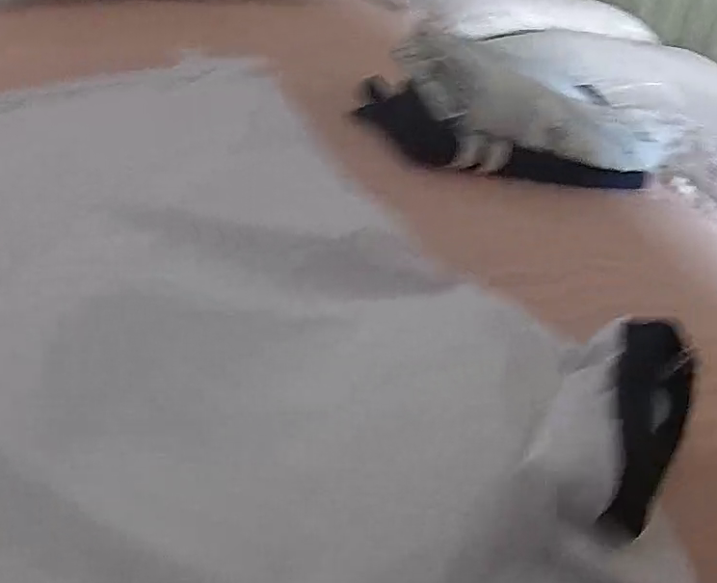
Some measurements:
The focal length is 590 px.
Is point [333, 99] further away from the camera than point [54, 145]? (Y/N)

Y.

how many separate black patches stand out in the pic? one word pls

Two

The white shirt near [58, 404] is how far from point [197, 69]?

12.2 in.

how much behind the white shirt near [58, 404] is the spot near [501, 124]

7.5 in.

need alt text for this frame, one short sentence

Blurry view of pale fabric with black parts spread on a light brown surface, with a whitish pile at the top right.

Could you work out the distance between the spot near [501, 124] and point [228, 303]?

8.8 in.

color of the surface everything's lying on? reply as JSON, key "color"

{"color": "light brown"}

